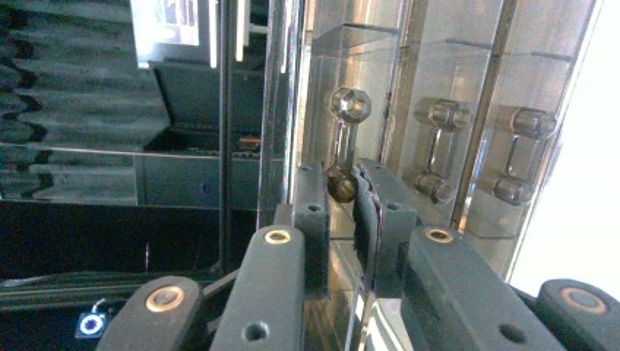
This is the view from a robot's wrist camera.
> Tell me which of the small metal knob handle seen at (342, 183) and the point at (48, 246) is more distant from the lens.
the point at (48, 246)
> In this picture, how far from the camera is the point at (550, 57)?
about 11.1 centimeters
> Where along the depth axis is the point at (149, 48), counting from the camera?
about 155.8 centimeters
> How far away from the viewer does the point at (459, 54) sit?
about 10.7 centimeters
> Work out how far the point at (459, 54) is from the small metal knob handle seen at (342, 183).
about 5.9 centimeters
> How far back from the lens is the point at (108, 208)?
about 128.2 centimeters
